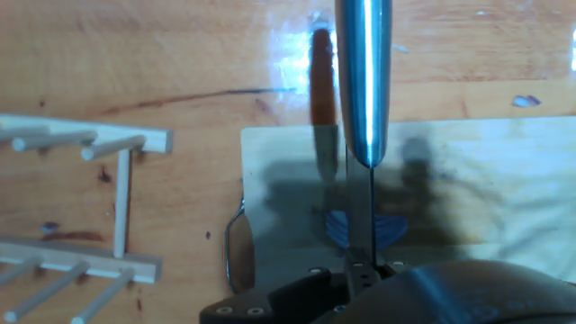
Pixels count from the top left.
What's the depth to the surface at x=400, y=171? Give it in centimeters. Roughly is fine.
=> 36 cm
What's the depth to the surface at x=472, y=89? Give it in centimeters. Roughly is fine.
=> 37 cm
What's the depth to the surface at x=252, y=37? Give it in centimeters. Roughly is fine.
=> 36 cm
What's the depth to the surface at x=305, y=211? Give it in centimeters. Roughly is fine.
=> 37 cm
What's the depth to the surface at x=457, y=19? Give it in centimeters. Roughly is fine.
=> 36 cm
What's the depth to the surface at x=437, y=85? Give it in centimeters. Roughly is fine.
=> 37 cm
